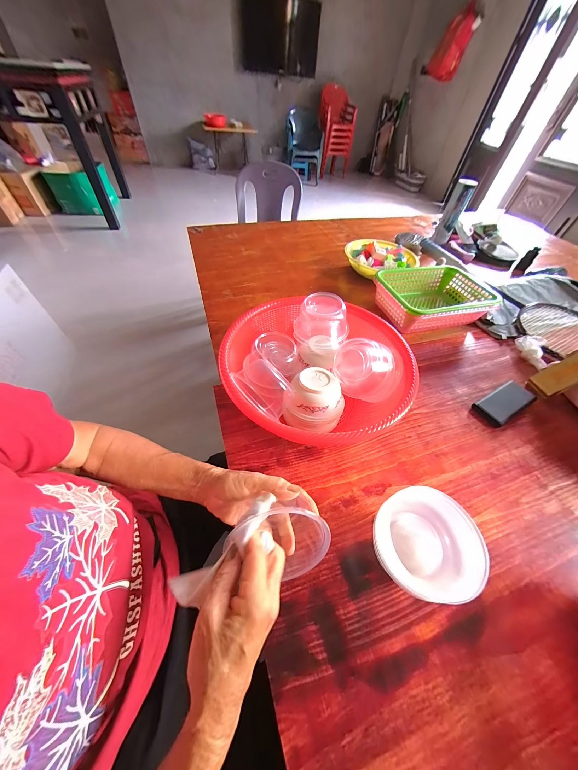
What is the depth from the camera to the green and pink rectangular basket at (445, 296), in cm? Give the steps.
Opposite edges: (375, 304), (500, 295)
True span across the line of sight: about 36.6 cm
Span in pixels = sqrt((500 - 375)^2 + (304 - 295)^2) = 125 px
Focal length: about 250 px
Depth = focal length * true span / span in pixels = 250 * 36.6 / 125 = 73.2 cm
